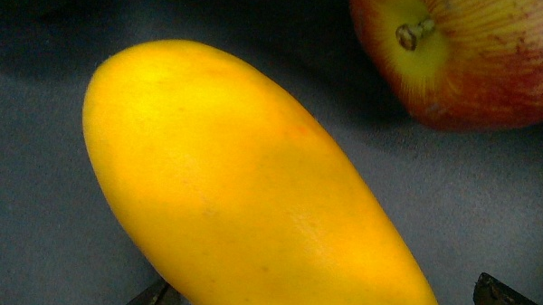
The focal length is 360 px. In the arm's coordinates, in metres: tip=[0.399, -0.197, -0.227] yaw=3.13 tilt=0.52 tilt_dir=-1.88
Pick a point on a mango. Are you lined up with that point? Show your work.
Mango: at (262, 225)
Where the gripper would land: (318, 282)
Error right in the image ≈ -0.018 m
Error up in the image ≈ 0.018 m
Image right, in the arm's axes = (cos(yaw), sin(yaw)) = (cos(3.13), sin(3.13)) = (-1.000, 0.012)
Image up, in the arm's axes = (-sin(yaw), cos(yaw)) = (-0.012, -1.000)
Move = error right × image right + error up × image up = -0.018 × (-1.000, 0.012) + 0.018 × (-0.012, -1.000) = (0.018, -0.018) m
New position = tip + move = (0.399, -0.197) + (0.018, -0.018) = (0.417, -0.215) m
Distance to move = √(0.018² + (-0.018)²) = 0.025 m
Lined up (within 0.02 m)? 0.025 ≥ 0.02, so no
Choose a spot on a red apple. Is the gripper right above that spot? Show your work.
Red apple: at (471, 52)
Where the gripper would land: (318, 282)
Error right in the image ≈ 0.025 m
Error up in the image ≈ 0.056 m
Image right, in the arm's axes = (cos(yaw), sin(yaw)) = (cos(3.13), sin(3.13)) = (-1.000, 0.012)
Image up, in the arm's axes = (-sin(yaw), cos(yaw)) = (-0.012, -1.000)
Move = error right × image right + error up × image up = 0.025 × (-1.000, 0.012) + 0.056 × (-0.012, -1.000) = (-0.026, -0.056) m
New position = tip + move = (0.399, -0.197) + (-0.026, -0.056) = (0.373, -0.253) m
Distance to move = √((-0.026)² + (-0.056)²) = 0.062 m
Lined up (within 0.02 m)? 0.062 ≥ 0.02, so no
